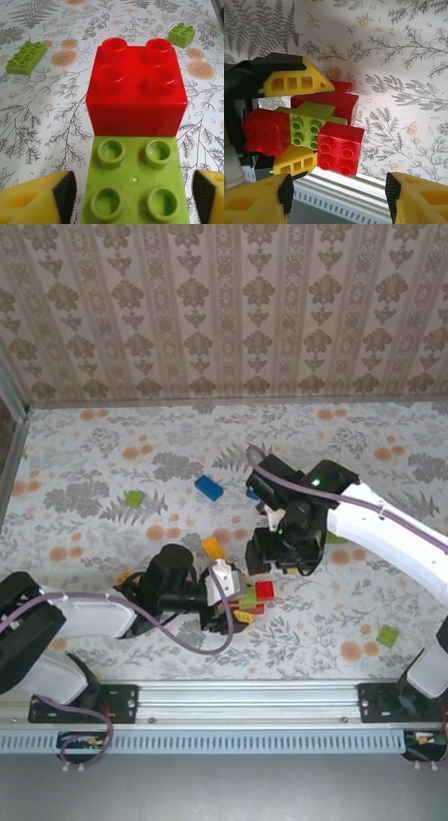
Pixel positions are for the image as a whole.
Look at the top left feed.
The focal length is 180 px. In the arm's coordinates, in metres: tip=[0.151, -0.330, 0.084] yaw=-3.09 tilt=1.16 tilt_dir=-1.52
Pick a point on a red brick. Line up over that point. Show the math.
Red brick: pixel (135, 89)
Where the gripper would land: (133, 178)
Error right in the picture ≈ 0.001 m
Error up in the picture ≈ 0.013 m
Picture right, in the arm's axes = (cos(yaw), sin(yaw)) = (cos(-3.09), sin(-3.09)) = (-0.999, -0.052)
Picture up, in the arm's axes = (-sin(yaw), cos(yaw)) = (0.052, -0.999)
Move = error right * picture right + error up * picture up = 0.001 * (-0.999, -0.052) + 0.013 * (0.052, -0.999) = (0.000, -0.013) m
Target = tip + move = (0.151, -0.330) + (0.000, -0.013) = (0.151, -0.343) m
Length of the move = sqrt(0.000^2 + (-0.013)^2) = 0.013 m
Lined up before moving (within 0.02 m)? 0.013 < 0.02, so yes
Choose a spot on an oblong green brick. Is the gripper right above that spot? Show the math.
Oblong green brick: pixel (25, 57)
Where the gripper would land: (133, 178)
Error right in the picture ≈ -0.150 m
Error up in the picture ≈ 0.193 m
Picture right, in the arm's axes = (cos(yaw), sin(yaw)) = (cos(-3.09), sin(-3.09)) = (-0.999, -0.052)
Picture up, in the arm's axes = (-sin(yaw), cos(yaw)) = (0.052, -0.999)
Move = error right * picture right + error up * picture up = -0.150 * (-0.999, -0.052) + 0.193 * (0.052, -0.999) = (0.160, -0.185) m
Target = tip + move = (0.151, -0.330) + (0.160, -0.185) = (0.311, -0.515) m
Length of the move = sqrt(0.160^2 + (-0.185)^2) = 0.245 m
Lined up (within 0.02 m)? 0.245 >= 0.02, so no
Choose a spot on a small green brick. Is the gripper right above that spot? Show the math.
Small green brick: pixel (182, 35)
Where the gripper would land: (133, 178)
Error right in the picture ≈ 0.080 m
Error up in the picture ≈ 0.240 m
Picture right, in the arm's axes = (cos(yaw), sin(yaw)) = (cos(-3.09), sin(-3.09)) = (-0.999, -0.052)
Picture up, in the arm's axes = (-sin(yaw), cos(yaw)) = (0.052, -0.999)
Move = error right * picture right + error up * picture up = 0.080 * (-0.999, -0.052) + 0.240 * (0.052, -0.999) = (-0.067, -0.244) m
Target = tip + move = (0.151, -0.330) + (-0.067, -0.244) = (0.084, -0.574) m
Length of the move = sqrt((-0.067)^2 + (-0.244)^2) = 0.253 m
Lined up (within 0.02 m)? 0.253 >= 0.02, so no
